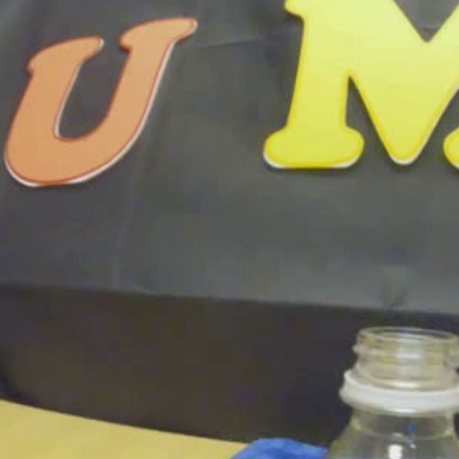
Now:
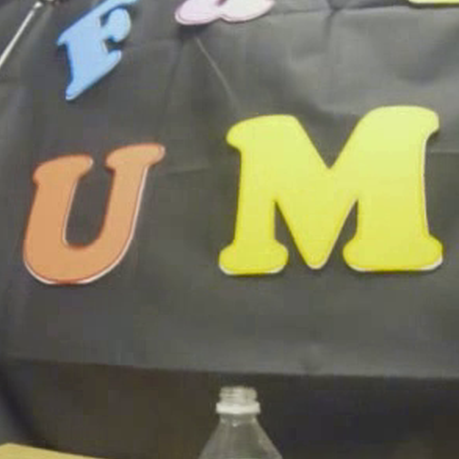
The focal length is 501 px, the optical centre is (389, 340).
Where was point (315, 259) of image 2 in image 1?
[403, 151]
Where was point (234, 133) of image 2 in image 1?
[295, 0]
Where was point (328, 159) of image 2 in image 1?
[424, 31]
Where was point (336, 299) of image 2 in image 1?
[431, 208]
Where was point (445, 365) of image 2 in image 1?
out of view
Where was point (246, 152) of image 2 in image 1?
[311, 19]
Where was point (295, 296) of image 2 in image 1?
[372, 201]
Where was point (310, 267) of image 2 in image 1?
[396, 161]
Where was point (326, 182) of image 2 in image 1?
[422, 58]
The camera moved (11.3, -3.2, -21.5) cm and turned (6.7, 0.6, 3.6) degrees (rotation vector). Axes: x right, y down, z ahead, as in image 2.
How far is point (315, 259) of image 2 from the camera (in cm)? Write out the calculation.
Match in image 1: (403, 151)
Lens distortion: too large to triangulate
Depth ≈ 76.5 cm
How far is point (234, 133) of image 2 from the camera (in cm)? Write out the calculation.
Match in image 1: (295, 0)
Lens distortion: too large to triangulate
Depth ≈ 80.0 cm
